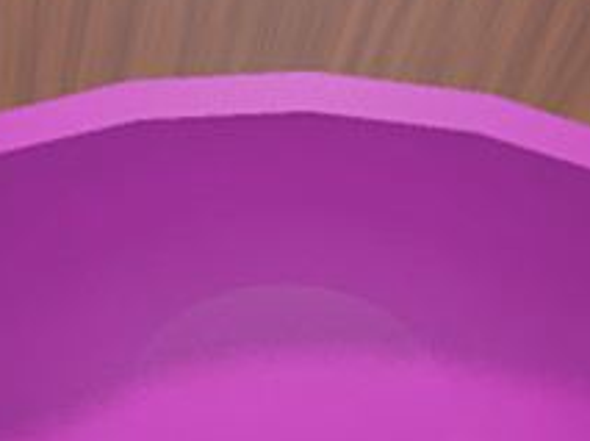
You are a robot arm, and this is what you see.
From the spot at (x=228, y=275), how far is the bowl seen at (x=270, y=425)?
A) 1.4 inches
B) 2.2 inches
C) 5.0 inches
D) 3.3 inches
A) 1.4 inches

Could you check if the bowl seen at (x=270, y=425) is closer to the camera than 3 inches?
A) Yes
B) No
B) No

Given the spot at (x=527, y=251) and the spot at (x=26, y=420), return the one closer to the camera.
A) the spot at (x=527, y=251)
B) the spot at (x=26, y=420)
A) the spot at (x=527, y=251)

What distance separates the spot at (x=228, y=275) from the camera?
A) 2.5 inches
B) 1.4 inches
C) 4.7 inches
C) 4.7 inches

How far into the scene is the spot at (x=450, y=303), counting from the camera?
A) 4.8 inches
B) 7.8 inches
A) 4.8 inches

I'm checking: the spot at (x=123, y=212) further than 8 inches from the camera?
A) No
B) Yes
A) No

